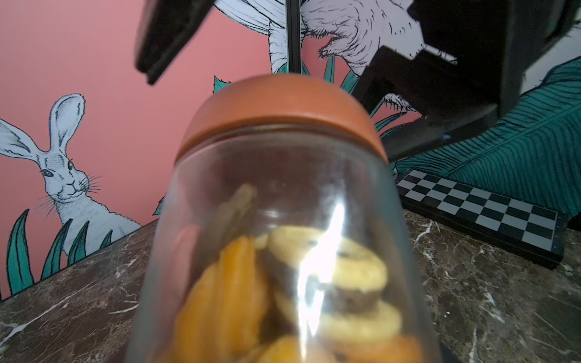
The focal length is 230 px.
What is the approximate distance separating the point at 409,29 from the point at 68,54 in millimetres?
710

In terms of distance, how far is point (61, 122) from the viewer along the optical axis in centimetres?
41.2

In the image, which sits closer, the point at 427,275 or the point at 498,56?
the point at 498,56

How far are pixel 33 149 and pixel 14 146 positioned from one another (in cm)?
2.3

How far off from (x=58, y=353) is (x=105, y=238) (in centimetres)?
24.8

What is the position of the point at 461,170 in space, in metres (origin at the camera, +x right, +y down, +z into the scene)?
(0.421, -0.025, 0.587)

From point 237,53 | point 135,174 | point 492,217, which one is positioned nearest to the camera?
point 492,217

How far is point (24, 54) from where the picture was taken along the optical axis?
1.190 ft

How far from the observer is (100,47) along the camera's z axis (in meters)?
0.433

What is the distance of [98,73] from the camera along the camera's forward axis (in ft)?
1.437

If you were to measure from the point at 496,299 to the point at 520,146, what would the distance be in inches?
13.13

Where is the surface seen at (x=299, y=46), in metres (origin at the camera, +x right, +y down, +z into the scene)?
(0.026, -0.424, 0.781)

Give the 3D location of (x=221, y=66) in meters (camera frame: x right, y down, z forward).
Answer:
(-0.192, -0.300, 0.634)

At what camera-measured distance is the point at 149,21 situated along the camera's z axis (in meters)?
0.062

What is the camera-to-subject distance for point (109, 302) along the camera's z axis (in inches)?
14.42

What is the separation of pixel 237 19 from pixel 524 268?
0.803 m

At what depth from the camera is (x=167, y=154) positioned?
1.876 feet

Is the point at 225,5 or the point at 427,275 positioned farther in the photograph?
the point at 225,5

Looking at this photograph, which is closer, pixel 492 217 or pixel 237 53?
pixel 492 217

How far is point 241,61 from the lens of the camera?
0.680 m

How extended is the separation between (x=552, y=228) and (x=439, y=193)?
6.76 inches

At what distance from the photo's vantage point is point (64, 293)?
15.13 inches

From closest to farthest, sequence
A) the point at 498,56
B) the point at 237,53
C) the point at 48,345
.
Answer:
the point at 498,56, the point at 48,345, the point at 237,53
